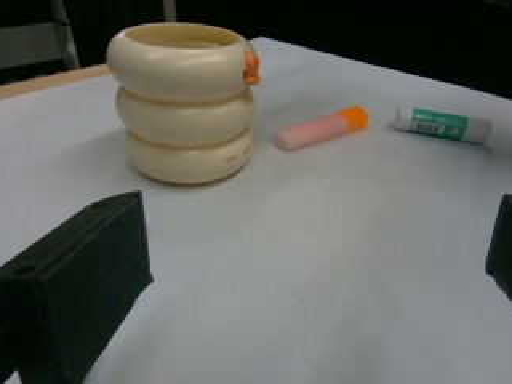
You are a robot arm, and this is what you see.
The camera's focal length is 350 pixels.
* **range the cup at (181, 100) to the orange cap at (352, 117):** 20.2 cm
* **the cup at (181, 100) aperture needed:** 9.5 cm
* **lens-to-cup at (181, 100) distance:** 22.3 cm
